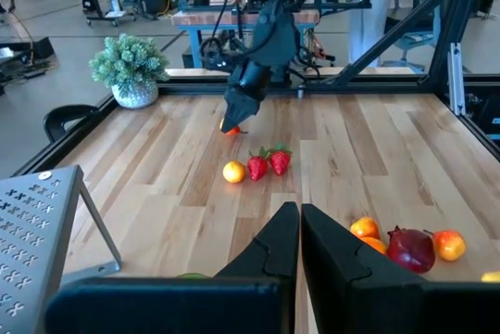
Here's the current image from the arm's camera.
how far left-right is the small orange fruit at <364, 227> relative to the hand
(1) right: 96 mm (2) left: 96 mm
(1) right: 96 mm

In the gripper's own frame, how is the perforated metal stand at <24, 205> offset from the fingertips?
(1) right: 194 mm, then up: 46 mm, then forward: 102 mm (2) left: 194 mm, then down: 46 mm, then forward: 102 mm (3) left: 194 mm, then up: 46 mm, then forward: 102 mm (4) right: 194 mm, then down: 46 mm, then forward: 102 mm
(2) left: 194 mm, then down: 46 mm, then forward: 102 mm

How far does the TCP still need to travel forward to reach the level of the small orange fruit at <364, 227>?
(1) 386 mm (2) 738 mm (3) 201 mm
(3) 201 mm

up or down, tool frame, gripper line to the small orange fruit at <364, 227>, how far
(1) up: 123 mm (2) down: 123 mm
(2) down: 123 mm

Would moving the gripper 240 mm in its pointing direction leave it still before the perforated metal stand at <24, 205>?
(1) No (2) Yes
(1) No

